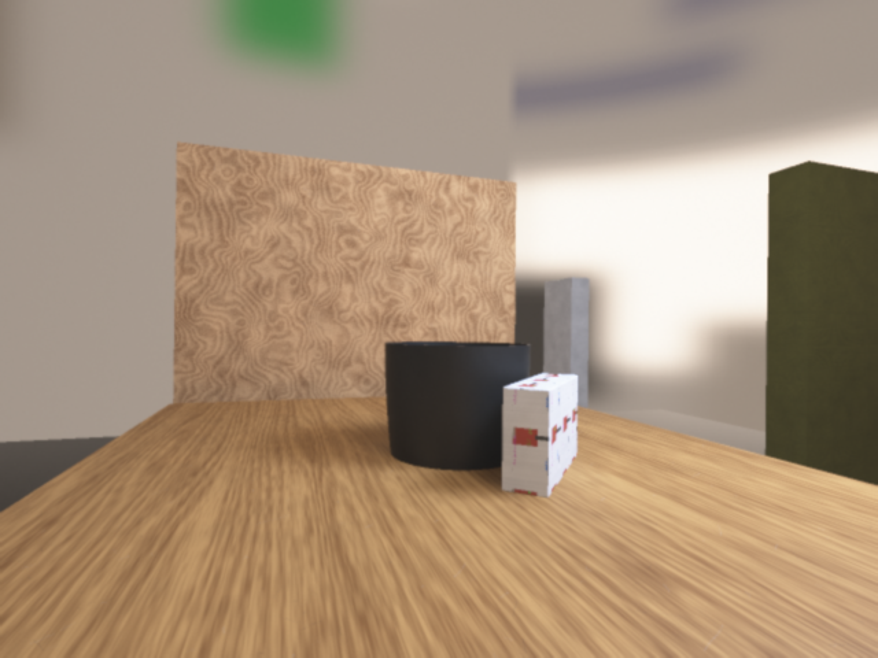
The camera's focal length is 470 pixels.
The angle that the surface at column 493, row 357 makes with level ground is 89 deg.
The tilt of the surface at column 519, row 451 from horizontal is 90 deg.
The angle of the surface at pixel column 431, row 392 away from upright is 3 deg.
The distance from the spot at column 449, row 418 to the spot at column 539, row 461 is 9.7 centimetres.
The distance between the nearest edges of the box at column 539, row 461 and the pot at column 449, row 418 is 0.5 centimetres.
